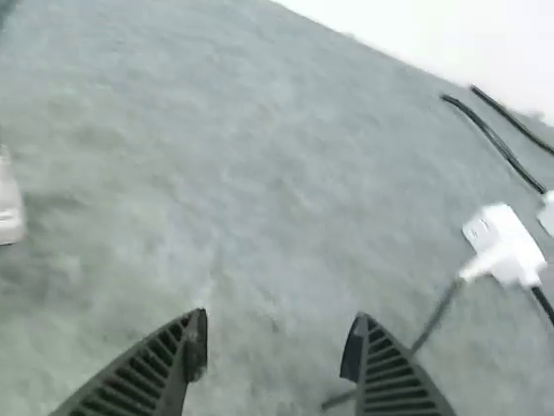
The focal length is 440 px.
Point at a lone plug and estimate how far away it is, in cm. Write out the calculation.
Pixel: (502, 242)
Edges: (500, 284), (508, 205)
Size in pixels = √((508 - 500)² + (284 - 205)²) = 79 px
Physical size ≈ 5.3 cm
Distance from the camera = focal length × physical size / size in pixels = 440 × 5.3 / 79 = 29.5 cm
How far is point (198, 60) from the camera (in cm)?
32.6
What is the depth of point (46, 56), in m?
0.30
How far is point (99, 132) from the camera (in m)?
0.28
